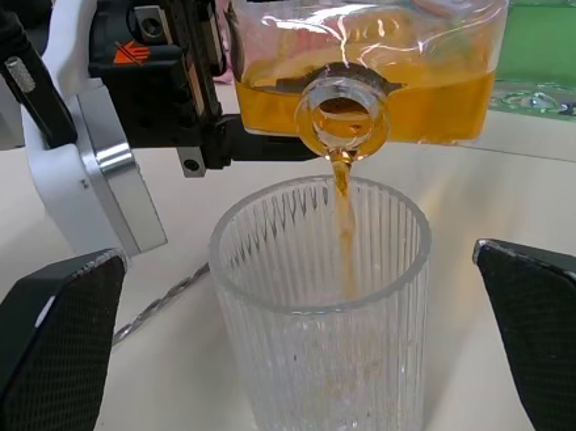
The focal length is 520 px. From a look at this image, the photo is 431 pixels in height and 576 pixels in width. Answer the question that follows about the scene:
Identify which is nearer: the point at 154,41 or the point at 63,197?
the point at 63,197

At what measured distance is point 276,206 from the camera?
18.9 centimetres

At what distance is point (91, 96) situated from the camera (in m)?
0.147

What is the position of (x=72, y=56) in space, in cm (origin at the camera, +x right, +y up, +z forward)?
(-7.0, 5.2, 16.2)

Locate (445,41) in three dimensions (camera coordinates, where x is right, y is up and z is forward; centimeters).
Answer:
(4.9, 5.4, 16.3)

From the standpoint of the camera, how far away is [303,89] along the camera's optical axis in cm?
16.7

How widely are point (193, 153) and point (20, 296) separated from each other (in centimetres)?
13.4

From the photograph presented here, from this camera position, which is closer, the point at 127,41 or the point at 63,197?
the point at 63,197

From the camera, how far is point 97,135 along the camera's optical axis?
5.39 inches

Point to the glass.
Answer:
(320,346)

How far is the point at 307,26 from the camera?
16.4cm

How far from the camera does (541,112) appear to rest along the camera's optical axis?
38.7 cm

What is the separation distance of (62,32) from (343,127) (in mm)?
98

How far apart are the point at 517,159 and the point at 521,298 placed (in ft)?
0.955

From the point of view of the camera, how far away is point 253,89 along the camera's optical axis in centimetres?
17.9

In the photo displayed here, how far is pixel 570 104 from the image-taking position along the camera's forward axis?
1.235ft

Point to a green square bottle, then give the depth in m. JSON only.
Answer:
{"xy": [562, 37], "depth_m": 0.363}

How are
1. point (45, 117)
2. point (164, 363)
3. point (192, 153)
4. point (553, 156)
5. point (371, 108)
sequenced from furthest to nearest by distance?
point (553, 156), point (164, 363), point (192, 153), point (371, 108), point (45, 117)

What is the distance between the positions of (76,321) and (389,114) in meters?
0.117
